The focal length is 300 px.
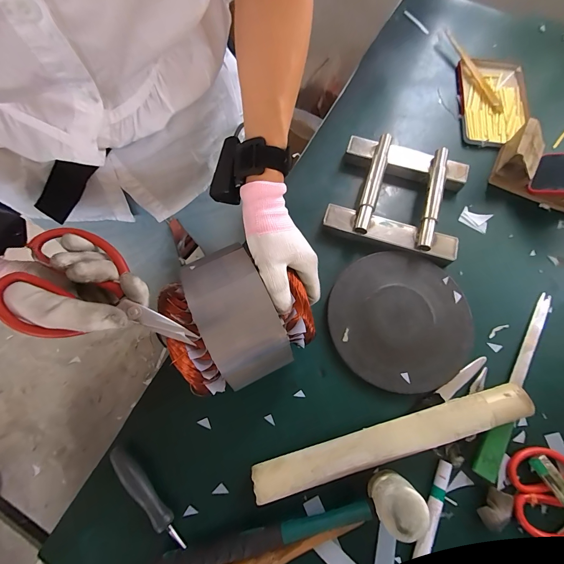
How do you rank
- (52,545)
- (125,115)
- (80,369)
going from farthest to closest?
1. (80,369)
2. (52,545)
3. (125,115)

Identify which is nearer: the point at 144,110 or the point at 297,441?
the point at 144,110

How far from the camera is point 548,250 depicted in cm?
47.0

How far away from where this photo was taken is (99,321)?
24.5cm

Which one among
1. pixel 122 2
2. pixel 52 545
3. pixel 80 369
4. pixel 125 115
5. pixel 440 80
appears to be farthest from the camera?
pixel 80 369

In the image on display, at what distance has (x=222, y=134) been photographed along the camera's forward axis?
0.367 metres

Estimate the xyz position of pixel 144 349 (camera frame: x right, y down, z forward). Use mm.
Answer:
(-508, 247, 1115)

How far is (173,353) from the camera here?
0.951 ft

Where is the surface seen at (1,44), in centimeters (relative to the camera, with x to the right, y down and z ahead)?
(-15.4, -13.1, 16.7)

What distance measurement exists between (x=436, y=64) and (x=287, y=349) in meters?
0.647

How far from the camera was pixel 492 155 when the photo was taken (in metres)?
0.518

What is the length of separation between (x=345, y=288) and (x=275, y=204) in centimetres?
18.4

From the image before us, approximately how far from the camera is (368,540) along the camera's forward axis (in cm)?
34.2

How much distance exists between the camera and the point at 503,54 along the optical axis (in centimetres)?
61.0

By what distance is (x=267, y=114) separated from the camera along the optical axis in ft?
0.961

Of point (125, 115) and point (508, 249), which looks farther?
point (508, 249)

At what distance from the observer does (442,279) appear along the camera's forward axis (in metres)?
0.438

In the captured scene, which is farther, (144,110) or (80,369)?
(80,369)

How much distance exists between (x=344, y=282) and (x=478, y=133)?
37.3 centimetres

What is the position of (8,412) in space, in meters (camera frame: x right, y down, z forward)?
(-0.929, 0.446, 1.029)

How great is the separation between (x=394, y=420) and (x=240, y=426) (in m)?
0.189

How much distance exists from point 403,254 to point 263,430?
31.6 cm

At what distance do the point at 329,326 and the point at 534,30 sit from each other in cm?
74.9
